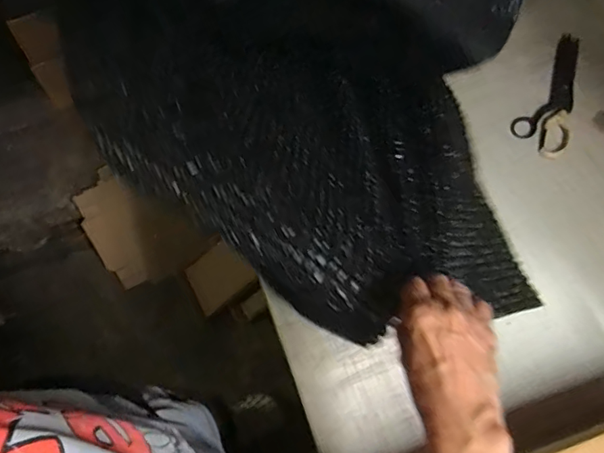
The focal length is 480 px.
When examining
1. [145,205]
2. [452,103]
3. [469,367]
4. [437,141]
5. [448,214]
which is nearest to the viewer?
[469,367]

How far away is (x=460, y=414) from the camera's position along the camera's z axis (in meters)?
0.31

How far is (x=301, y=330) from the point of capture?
56.7 cm

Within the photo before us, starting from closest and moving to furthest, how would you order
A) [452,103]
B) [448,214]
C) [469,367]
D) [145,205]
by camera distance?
[469,367], [448,214], [452,103], [145,205]

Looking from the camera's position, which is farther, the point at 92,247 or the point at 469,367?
the point at 92,247

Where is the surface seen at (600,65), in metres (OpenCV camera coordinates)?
(0.442, -0.239, 0.707)

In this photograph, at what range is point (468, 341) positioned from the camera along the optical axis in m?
0.34

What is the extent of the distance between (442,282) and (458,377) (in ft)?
0.27

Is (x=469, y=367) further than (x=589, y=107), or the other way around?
(x=589, y=107)

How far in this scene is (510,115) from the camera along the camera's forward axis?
67.4 cm

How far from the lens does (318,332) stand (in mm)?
565

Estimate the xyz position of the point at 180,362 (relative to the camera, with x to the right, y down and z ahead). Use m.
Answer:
(-0.328, 0.367, 1.293)

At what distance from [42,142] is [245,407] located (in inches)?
35.42

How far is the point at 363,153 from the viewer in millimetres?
534

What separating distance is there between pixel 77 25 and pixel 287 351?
0.40 metres

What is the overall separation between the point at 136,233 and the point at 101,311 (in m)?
0.25

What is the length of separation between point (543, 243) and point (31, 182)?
1273 mm

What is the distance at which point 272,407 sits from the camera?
118.7 cm

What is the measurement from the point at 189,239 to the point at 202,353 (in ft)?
1.04

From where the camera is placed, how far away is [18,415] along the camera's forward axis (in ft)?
0.72

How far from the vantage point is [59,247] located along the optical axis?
1.36m

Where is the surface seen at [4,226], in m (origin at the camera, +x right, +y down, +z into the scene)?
(-0.822, -0.001, 1.318)

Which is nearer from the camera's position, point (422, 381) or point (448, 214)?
point (422, 381)
